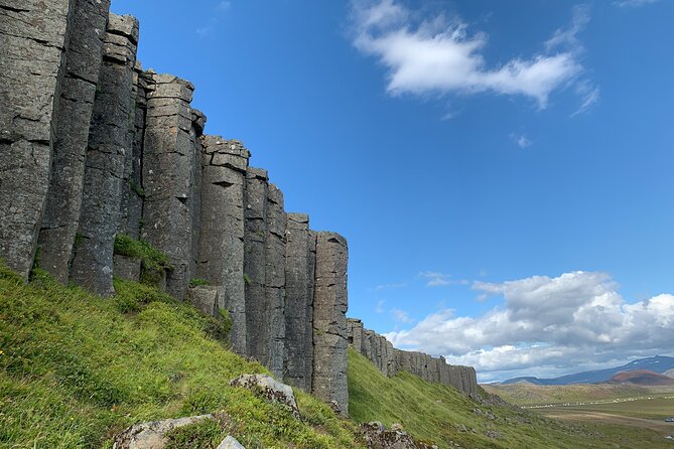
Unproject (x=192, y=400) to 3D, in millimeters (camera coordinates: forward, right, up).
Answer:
(12477, -3733, -4555)

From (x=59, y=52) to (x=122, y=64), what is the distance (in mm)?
5927

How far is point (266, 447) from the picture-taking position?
11.5 meters

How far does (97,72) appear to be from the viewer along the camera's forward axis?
20328mm

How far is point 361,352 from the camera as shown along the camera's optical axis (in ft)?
260

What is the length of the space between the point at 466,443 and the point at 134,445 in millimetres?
49788

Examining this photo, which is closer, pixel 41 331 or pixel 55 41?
pixel 41 331

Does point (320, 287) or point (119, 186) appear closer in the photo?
point (119, 186)

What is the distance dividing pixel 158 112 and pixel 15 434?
22318mm

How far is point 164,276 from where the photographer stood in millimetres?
24156

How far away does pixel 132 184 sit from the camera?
2603cm

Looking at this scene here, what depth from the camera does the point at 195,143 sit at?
1243 inches

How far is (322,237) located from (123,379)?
114 feet

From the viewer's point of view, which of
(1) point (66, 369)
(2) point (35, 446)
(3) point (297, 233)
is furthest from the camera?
(3) point (297, 233)

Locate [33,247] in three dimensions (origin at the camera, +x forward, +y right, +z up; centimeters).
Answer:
(1596, -1005, -75)

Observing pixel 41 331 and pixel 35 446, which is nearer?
pixel 35 446

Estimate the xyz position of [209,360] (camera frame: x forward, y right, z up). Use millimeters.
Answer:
(17422, -4629, -4939)

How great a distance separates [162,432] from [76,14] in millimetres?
18078

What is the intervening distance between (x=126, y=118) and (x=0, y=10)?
6639 millimetres

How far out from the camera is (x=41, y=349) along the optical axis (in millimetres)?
11531

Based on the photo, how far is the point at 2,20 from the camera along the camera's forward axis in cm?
1686

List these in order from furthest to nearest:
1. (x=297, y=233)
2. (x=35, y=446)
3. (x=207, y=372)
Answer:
(x=297, y=233) → (x=207, y=372) → (x=35, y=446)

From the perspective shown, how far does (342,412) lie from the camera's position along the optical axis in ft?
130
